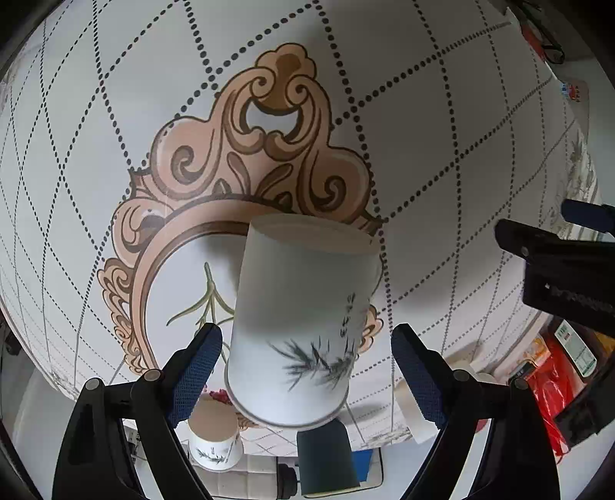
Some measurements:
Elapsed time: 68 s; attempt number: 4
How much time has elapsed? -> The elapsed time is 68 s.
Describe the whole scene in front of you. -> A white cup with a dark plant design sits between two black gripper fingers with blue-grey pads, above a white tablecloth with dotted diamond lines and an ornate brown scroll design. Other white cups are partly visible lower down, and there is a bright red item at the right edge. More black mechanical parts reach in from the right.
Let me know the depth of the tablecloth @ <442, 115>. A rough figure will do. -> 10 centimetres
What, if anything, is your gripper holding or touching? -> Nothing clearly; a white cup is between the fingers
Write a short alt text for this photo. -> A robot gripper is poised around a white cup on a patterned tablecloth.
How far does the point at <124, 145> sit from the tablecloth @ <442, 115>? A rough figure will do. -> 18 centimetres
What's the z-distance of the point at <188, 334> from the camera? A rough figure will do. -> 17 centimetres
